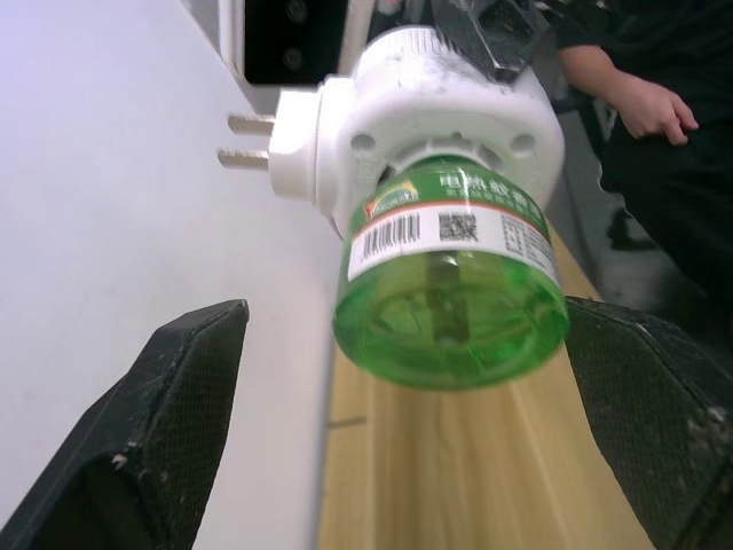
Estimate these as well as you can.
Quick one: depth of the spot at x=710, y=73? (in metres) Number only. 0.878
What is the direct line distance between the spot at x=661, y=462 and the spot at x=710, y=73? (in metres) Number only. 1.117
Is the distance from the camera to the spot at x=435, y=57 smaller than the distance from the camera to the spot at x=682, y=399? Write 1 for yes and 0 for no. 0
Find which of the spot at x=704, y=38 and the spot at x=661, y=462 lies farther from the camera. spot at x=704, y=38
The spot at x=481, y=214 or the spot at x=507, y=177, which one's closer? spot at x=481, y=214
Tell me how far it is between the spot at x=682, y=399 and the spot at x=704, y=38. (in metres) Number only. 1.125
